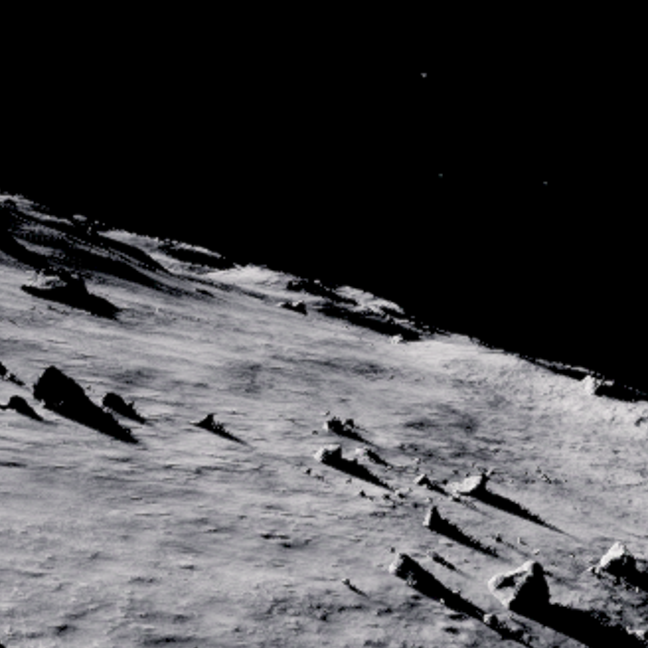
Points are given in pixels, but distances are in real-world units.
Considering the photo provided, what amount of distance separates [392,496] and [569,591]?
24.2ft

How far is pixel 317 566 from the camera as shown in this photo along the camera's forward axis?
45.6 ft

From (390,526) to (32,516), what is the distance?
1081 centimetres

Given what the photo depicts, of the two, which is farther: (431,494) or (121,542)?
(431,494)

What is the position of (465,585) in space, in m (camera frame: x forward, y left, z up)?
(15.67, -3.72, -6.92)

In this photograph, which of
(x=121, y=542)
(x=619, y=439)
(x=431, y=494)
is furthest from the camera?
(x=619, y=439)

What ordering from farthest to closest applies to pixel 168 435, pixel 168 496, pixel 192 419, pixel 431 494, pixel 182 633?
pixel 192 419
pixel 431 494
pixel 168 435
pixel 168 496
pixel 182 633

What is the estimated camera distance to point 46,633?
7813 millimetres

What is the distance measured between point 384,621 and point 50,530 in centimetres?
641

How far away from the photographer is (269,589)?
11650 mm

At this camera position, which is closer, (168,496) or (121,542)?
(121,542)

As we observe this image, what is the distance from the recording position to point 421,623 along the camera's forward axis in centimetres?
1239

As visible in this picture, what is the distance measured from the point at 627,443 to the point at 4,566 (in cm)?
6246

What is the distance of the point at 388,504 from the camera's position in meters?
21.7

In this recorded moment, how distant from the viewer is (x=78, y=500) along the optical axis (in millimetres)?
13461

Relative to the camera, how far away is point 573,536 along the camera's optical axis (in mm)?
24571

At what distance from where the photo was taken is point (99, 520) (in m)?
12.7

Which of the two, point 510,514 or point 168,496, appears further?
point 510,514

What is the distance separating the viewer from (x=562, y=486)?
35.2 m

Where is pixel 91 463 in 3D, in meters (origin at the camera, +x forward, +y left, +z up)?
(16.77, 5.98, -3.75)

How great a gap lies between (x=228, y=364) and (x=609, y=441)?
1498 inches

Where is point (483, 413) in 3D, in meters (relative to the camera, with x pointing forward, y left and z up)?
(59.59, -15.58, -9.03)

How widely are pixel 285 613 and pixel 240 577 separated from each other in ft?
4.61
